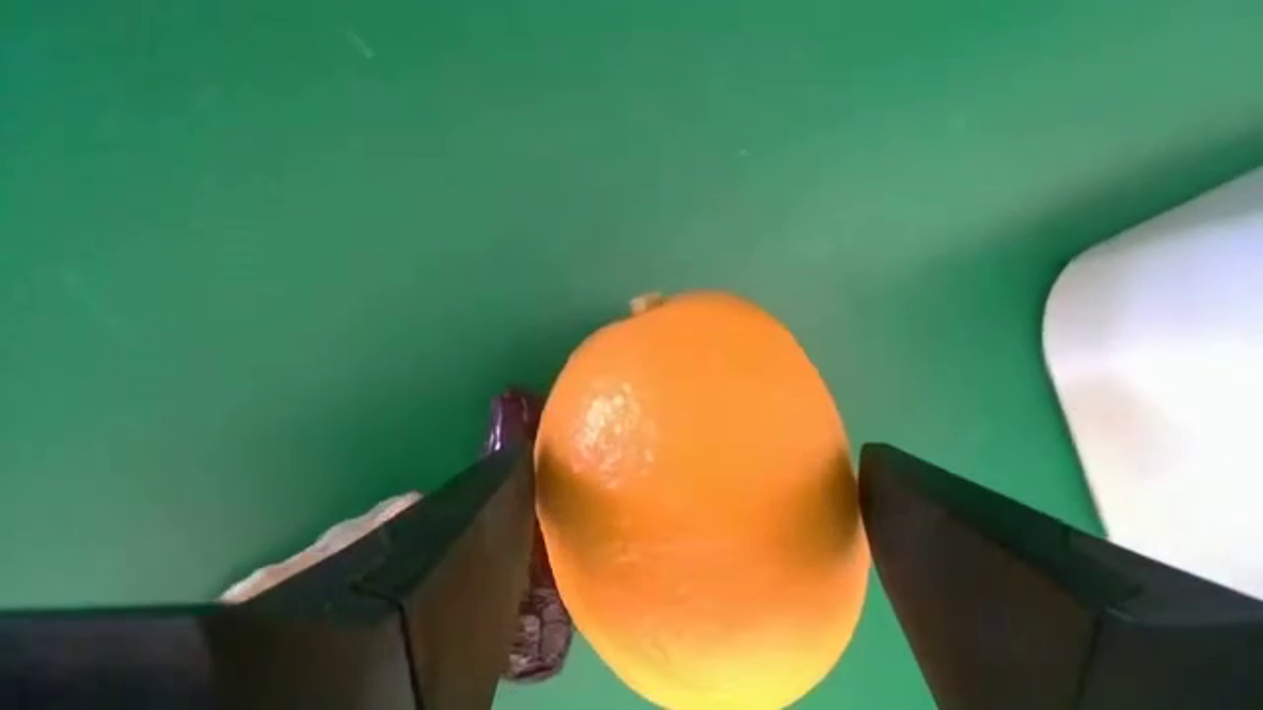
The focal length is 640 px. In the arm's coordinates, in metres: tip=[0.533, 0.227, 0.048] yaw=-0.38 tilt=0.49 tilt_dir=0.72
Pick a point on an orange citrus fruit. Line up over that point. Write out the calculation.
Orange citrus fruit: at (703, 492)
Spot straight below the gripper: (698, 465)
Gap right in the image ≈ -0.005 m
Gap up in the image ≈ -0.003 m
Image right, in the arm's axes = (cos(yaw), sin(yaw)) = (cos(-0.38), sin(-0.38)) = (0.929, -0.371)
Image up, in the arm's axes = (-sin(yaw), cos(yaw)) = (0.371, 0.929)
Move = gap right × image right + gap up × image up = -0.005 × (0.929, -0.371) + (-0.003) × (0.371, 0.929) = (-0.006, -0.001) m
Target = tip + move = (0.533, 0.227) + (-0.006, -0.001) = (0.527, 0.226) m
Distance to move = √((-0.006)² + (-0.001)²) = 0.006 m
Lined up already (within 0.02 m)? 0.006 < 0.02, so yes
